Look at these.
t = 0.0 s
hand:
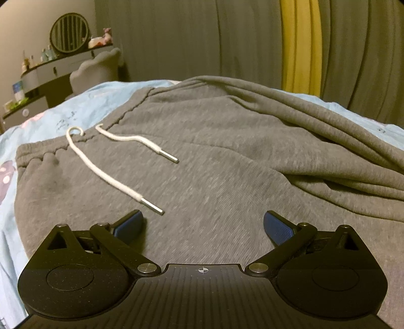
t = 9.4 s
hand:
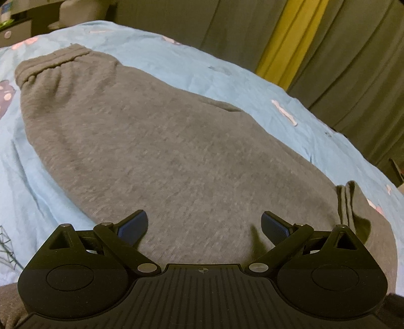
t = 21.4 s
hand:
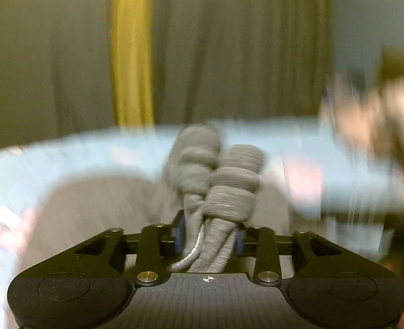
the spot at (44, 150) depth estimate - 0.46m
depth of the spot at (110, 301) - 0.05m
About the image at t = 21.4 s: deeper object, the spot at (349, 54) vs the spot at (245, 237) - The spot at (349, 54)
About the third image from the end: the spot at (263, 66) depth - 0.94m
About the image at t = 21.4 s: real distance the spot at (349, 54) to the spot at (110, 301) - 1.89m
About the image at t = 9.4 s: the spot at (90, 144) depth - 0.17m
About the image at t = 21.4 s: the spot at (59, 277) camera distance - 0.05m
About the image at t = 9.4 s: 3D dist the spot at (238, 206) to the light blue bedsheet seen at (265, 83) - 0.45m
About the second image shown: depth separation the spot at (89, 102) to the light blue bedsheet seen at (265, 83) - 0.30m
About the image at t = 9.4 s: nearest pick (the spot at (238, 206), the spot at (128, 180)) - The spot at (128, 180)
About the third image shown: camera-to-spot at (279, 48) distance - 1.17m
